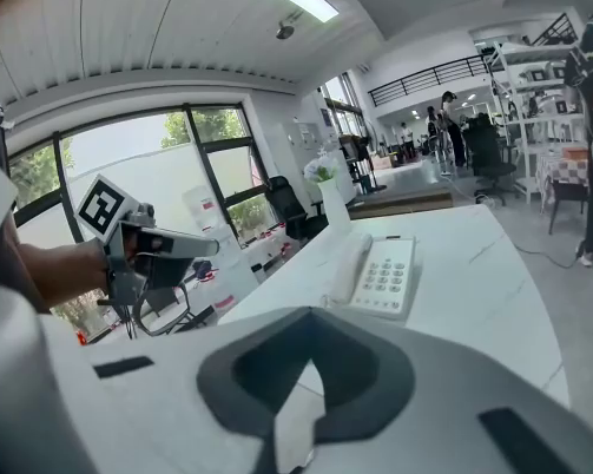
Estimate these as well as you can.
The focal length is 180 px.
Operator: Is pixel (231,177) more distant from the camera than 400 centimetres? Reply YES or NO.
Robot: NO.
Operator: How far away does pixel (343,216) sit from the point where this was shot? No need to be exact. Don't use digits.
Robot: Seventy-three centimetres.
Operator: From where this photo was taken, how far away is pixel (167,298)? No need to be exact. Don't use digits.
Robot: One hundred fifty-one centimetres.
